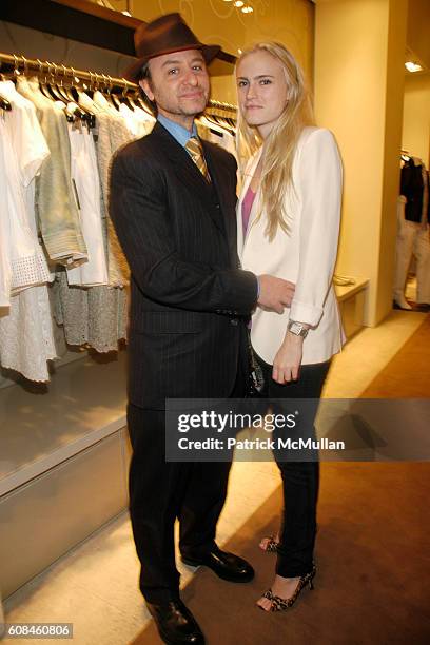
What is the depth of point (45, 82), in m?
1.730
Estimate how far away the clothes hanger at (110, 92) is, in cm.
196.1
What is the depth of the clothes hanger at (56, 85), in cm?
175.2
